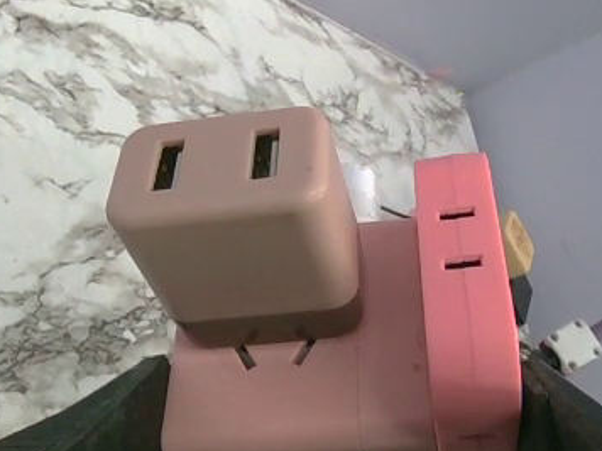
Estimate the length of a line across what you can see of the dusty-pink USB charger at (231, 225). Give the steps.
Actual size ≈ 4.6 cm
Edge pixels: (217, 117), (247, 341)
Size in the image = sqrt((247 - 217)^2 + (341 - 117)^2) = 226 px
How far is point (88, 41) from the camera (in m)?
0.401
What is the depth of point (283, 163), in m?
0.116
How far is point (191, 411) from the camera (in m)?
0.135
